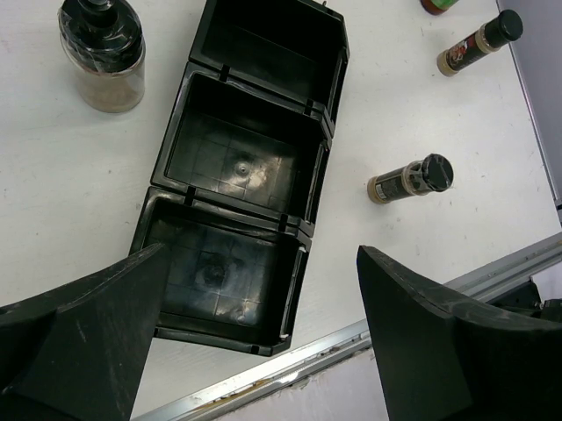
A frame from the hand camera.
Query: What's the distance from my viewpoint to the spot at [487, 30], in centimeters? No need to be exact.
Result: 45 cm
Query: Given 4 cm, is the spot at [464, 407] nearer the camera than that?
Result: no
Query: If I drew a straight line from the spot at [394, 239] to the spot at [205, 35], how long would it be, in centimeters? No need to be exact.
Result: 34 cm
